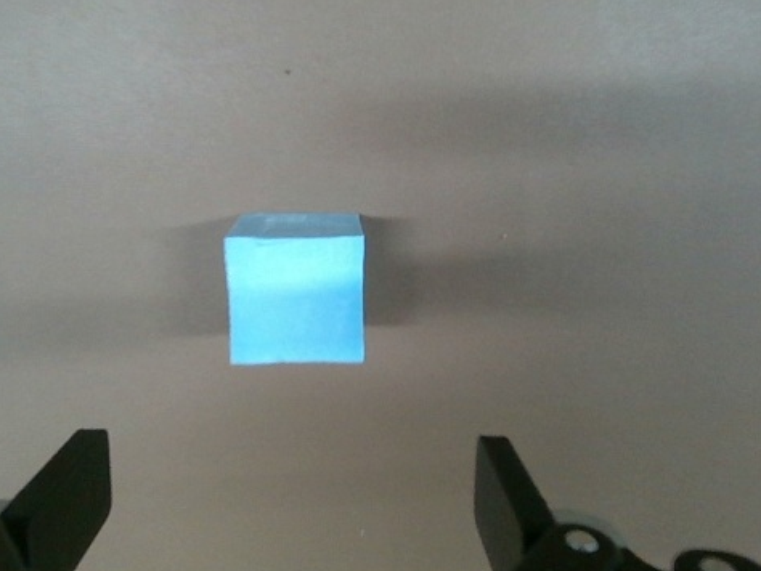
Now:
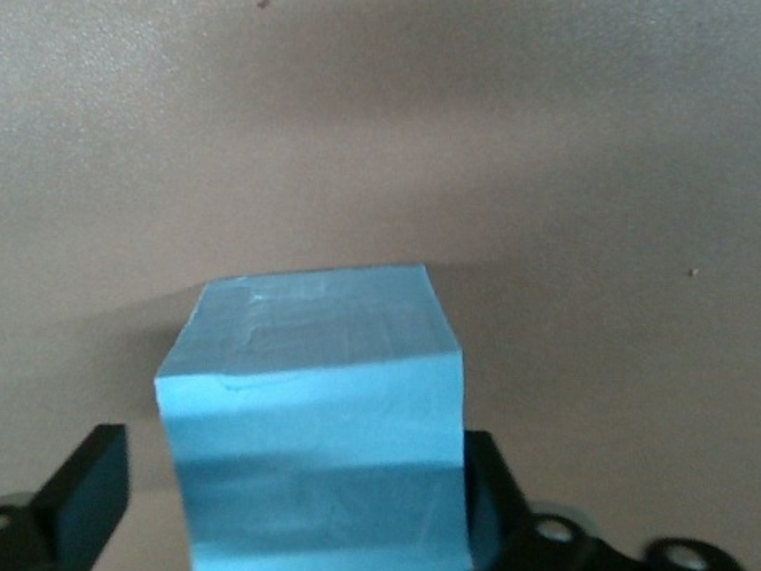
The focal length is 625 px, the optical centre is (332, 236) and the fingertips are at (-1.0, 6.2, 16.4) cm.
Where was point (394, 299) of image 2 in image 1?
[340, 224]
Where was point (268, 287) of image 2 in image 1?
[275, 217]
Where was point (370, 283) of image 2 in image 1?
[328, 218]
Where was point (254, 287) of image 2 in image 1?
[267, 216]
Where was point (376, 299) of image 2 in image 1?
[331, 223]
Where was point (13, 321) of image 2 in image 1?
[124, 228]
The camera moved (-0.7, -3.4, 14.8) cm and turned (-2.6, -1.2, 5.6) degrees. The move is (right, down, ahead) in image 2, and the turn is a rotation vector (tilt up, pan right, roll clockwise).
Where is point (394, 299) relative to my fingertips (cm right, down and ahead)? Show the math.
Same point in image 1: (340, 224)
Lens distortion: small
Corrected for the turn = (340, 224) rotated by (2.6, 1.2, -5.6) degrees = (351, 194)
Shift in y = 194 − 299 = -105 px
Pixels from centre = 194 − 236 = -42 px
Depth = (focal length × move down − pixels from centre × move ahead) ÷ shift = (625 × (-3.4) − (-42) × 14.8) ÷ (-105) = (-2125 − (-621.6)) ÷ (-105) = -1503.4 ÷ (-105) = 14.3 cm
Right of the camera = (x − centre x) × depth ÷ focal length = (394 − 332) × 14.3 ÷ 625 = 1.4 cm
Down from the camera = (y − centre y) × depth ÷ focal length = (299 − 236) × 14.3 ÷ 625 = 1.4 cm
Offset = (right, down, depth) − fingertips = (1.4, 1.4, 14.3) − (-1.0, 6.2, 16.4) = (2.4, -4.8, -2.1) cm
Would the fingertips close on that exact spot? no
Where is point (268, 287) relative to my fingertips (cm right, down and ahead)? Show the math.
Same point in image 1: (275, 217)
Lens distortion: small
Corrected for the turn = (275, 217) rotated by (2.6, 1.2, -5.6) degrees = (285, 194)
Shift in y = 194 − 287 = -93 px
Pixels from centre = 194 − 236 = -42 px
Depth = (focal length × move down − pixels from centre × move ahead) ÷ shift = (625 × (-3.4) − (-42) × 14.8) ÷ (-93) = (-2125 − (-621.6)) ÷ (-93) = -1503.4 ÷ (-93) = 16.2 cm
Right of the camera = (x − centre x) × depth ÷ focal length = (268 − 332) × 16.2 ÷ 625 = -1.7 cm
Down from the camera = (y − centre y) × depth ÷ focal length = (287 − 236) × 16.2 ÷ 625 = 1.3 cm
Offset = (right, down, depth) − fingertips = (-1.7, 1.3, 16.2) − (-1.0, 6.2, 16.4) = (-0.7, -4.9, -0.2) cm
Would the fingertips close on that exact spot? no
